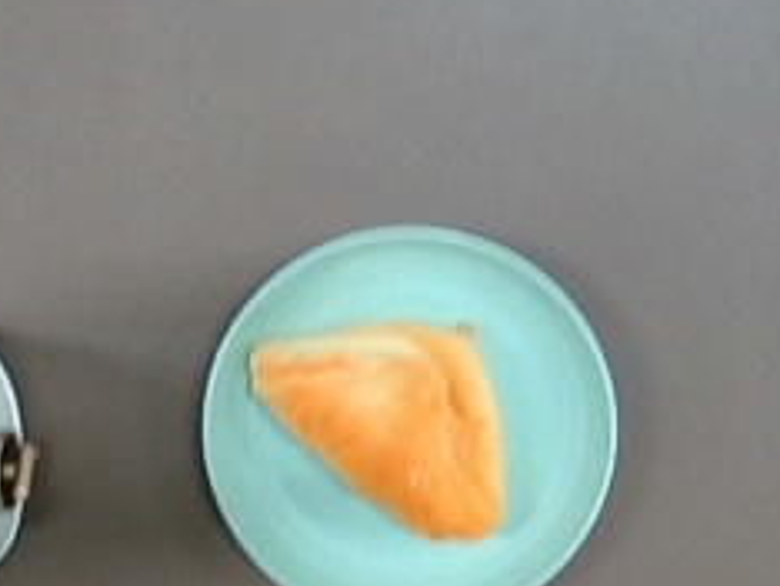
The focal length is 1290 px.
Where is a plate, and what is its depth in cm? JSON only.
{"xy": [315, 537], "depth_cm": 64.9}
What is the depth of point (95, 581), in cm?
66.6
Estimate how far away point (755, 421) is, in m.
0.64
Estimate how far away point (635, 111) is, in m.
0.61
